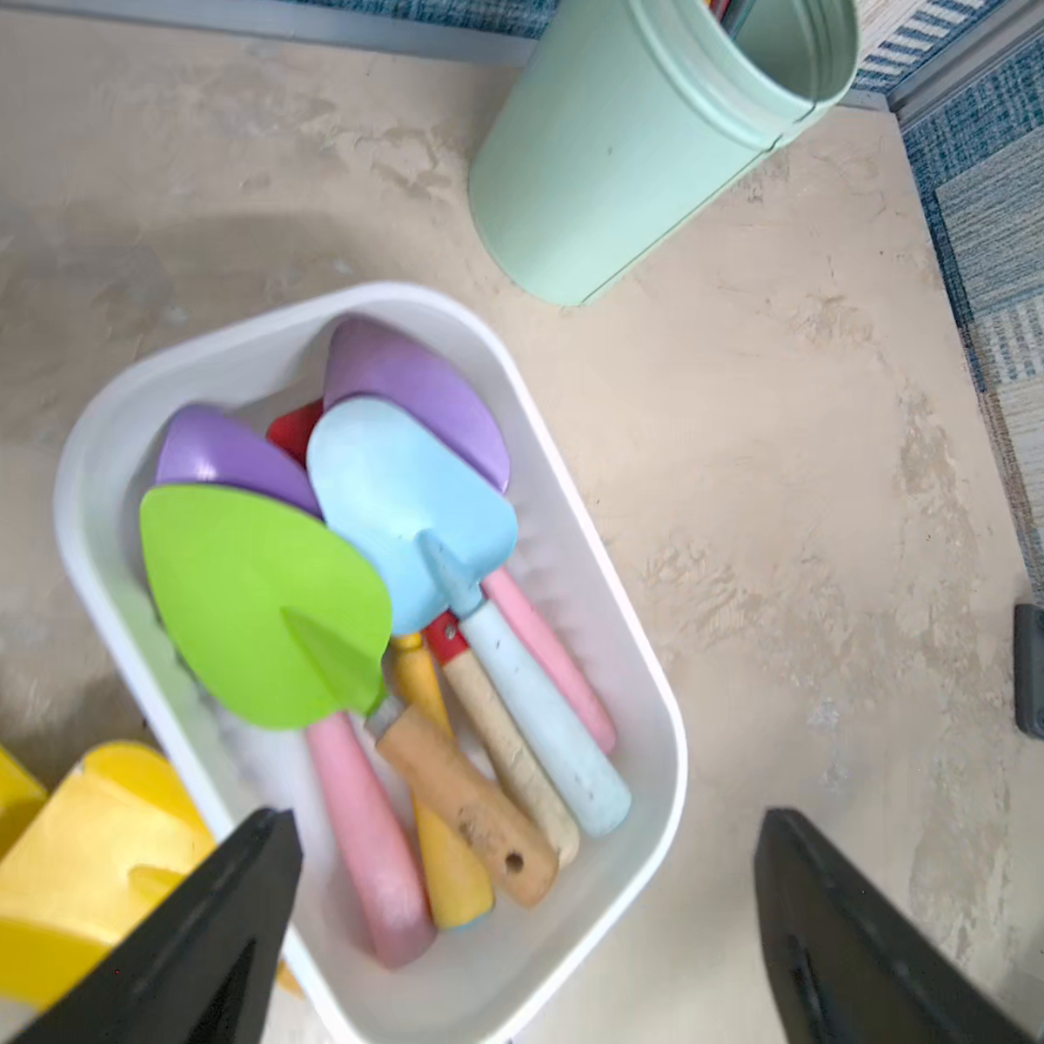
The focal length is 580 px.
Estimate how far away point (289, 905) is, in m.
0.096
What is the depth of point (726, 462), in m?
0.387
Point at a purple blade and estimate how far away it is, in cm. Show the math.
Position in the image: (419, 379)
Opposite edges: (329, 355), (502, 434)
Span in pixels = √((502 - 329)² + (434 - 355)²) = 190 px
True span ≈ 7.4 cm
Depth = focal length · true span / span in pixels = 580 · 7.4 / 190 = 22.6 cm
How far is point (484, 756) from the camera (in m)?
0.255
